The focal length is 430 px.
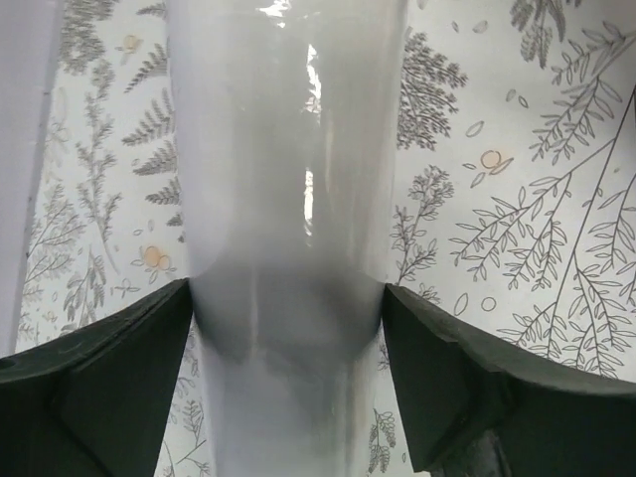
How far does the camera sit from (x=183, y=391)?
0.865ft

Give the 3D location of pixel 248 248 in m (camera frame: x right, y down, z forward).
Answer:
(-0.020, 0.003, 0.125)

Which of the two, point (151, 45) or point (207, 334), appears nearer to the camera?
point (207, 334)

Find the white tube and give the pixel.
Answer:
[285, 149]

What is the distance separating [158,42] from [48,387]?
0.717 ft

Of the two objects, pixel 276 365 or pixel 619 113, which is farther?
pixel 619 113

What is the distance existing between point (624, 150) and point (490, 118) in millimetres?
49

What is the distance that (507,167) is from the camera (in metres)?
0.181

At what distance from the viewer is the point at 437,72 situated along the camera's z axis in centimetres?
18.4

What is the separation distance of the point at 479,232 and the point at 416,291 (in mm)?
38

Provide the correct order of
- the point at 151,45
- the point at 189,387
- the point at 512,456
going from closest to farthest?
the point at 512,456 < the point at 151,45 < the point at 189,387

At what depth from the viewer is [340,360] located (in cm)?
14.5

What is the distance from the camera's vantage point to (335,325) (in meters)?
0.137

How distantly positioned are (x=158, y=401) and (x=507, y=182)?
6.10 inches

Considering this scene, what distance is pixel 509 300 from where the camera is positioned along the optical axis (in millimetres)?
188

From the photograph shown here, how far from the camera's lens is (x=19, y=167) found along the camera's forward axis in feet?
0.939

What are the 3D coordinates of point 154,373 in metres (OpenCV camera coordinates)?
(-0.042, 0.035, 0.107)

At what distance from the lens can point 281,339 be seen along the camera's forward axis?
137mm
